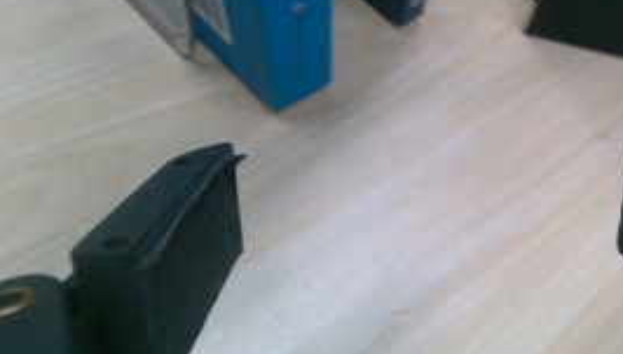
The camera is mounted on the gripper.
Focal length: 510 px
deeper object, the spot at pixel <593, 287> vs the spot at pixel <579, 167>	The spot at pixel <579, 167>.
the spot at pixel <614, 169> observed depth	8 inches.
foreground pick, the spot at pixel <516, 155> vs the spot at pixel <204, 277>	The spot at pixel <204, 277>.
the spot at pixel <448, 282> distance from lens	7 inches.
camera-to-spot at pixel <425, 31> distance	9 inches.
